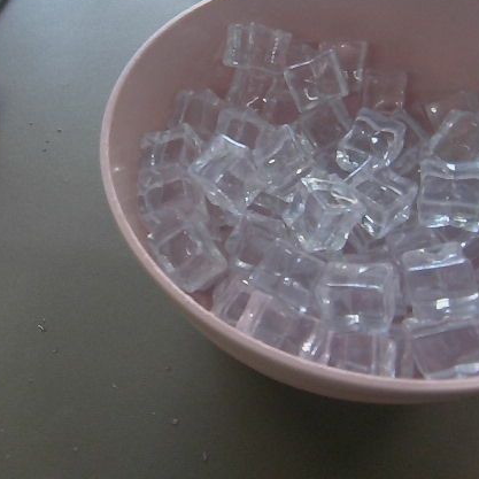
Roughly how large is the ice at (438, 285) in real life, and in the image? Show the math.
Physical size ≈ 2.7 cm
Endpoints: (434, 246), (443, 317)
Size in the image = √((443 − 434)² + (317 − 246)²) = 72 px
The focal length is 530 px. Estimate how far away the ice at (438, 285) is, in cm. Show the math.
Depth = focal length × physical size / size in the image = 530 × 2.7 / 72 = 19.9 cm
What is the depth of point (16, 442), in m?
0.232
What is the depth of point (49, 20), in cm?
41.5
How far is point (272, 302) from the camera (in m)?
0.183
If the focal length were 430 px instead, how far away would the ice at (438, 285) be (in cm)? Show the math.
Depth = focal length × physical size / size in the image = 430 × 2.7 / 72 = 16.1 cm
